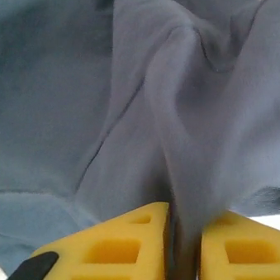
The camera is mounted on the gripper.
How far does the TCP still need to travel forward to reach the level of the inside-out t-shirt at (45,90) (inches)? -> 5.9 in
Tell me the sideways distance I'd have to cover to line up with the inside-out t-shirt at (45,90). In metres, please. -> left: 0.102 m
